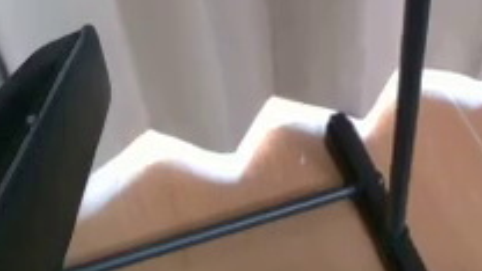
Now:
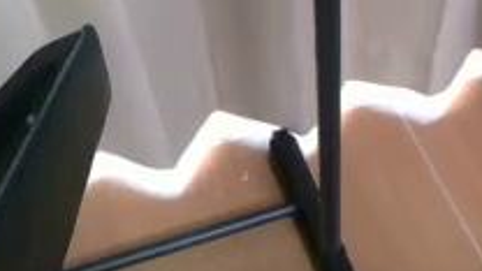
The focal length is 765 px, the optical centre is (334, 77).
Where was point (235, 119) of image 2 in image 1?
[291, 104]
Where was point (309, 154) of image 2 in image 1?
[366, 137]
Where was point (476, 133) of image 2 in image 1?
out of view
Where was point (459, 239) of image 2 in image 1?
out of view
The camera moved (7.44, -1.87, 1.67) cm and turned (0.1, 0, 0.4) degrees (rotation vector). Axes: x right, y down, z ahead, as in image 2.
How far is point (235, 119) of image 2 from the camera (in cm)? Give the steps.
Same point in image 1: (291, 104)
Lens distortion: small
Without the rotation = (291, 104) rotated by (-0.1, 0, -0.4) degrees = (291, 106)
Parallax in x = 291 - 235 = 56 px
Pixels from centre = 291 - 334 = -43 px
Depth = (focal length · move right - pixels from centre · move ahead) / parallax = (765 · 7.44 - (-43) · 1.67) / 56 = (5691.6 - (-71.81)) / 56 = 5763.41 / 56 = 102.9 cm
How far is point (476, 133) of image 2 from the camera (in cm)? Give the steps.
Same point in image 1: out of view, so can't triangulate
Depth by eye ≈ 105.0 cm
